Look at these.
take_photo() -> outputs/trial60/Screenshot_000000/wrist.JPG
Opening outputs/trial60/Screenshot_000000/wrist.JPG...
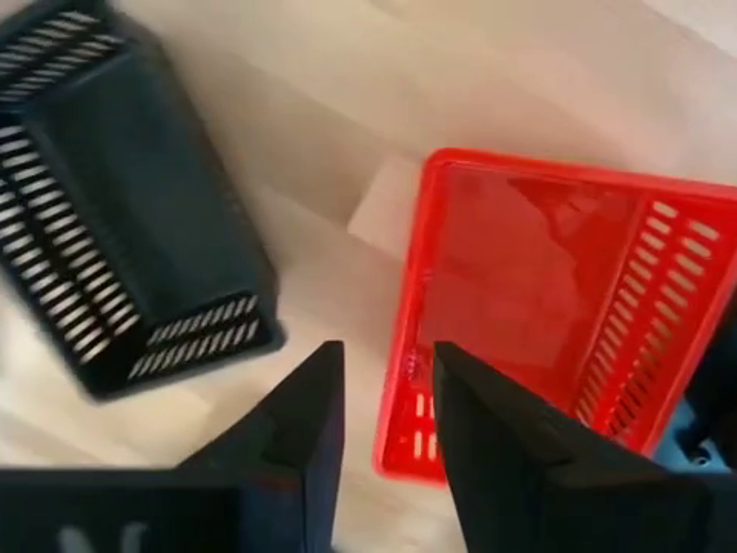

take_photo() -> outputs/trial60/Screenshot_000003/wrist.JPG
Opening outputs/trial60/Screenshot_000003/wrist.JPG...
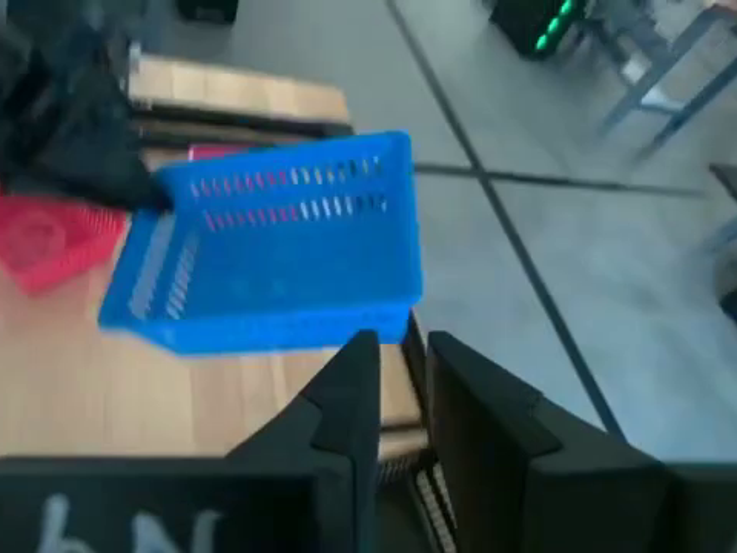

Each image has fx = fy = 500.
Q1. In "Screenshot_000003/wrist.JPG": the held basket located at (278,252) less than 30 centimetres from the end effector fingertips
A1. Yes.

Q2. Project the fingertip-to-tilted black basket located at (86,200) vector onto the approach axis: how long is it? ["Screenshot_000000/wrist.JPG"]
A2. Counting only the direction the gripper points, the tilted black basket located at (86,200) is ahead of the jaw tips by 14.8 centimetres.

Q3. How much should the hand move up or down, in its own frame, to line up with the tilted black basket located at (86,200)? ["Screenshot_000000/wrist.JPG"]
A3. Looking through the wrist camera, the vertical separation between the gripper's forward line and the tilted black basket located at (86,200) is 0.4 centimetres up.

